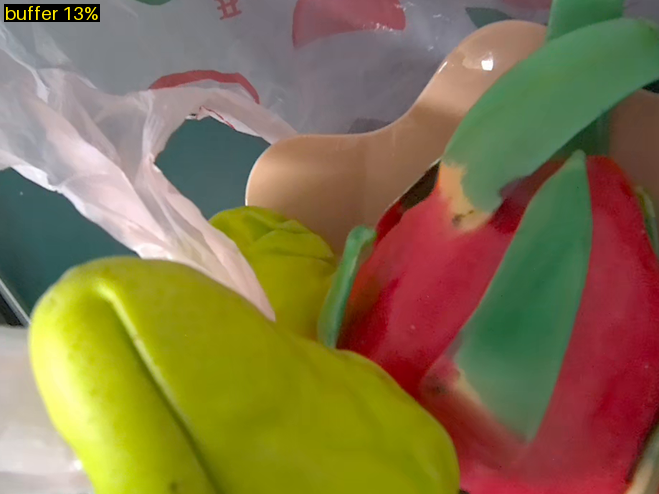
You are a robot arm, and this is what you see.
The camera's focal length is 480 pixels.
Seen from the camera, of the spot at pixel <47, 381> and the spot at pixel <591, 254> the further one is the spot at pixel <591, 254>.
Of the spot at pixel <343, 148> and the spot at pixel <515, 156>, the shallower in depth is the spot at pixel <515, 156>.
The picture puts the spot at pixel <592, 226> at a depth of 108 millimeters.
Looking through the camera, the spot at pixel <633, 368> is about 109 millimeters away.
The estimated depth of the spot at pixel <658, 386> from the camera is 111 millimeters.
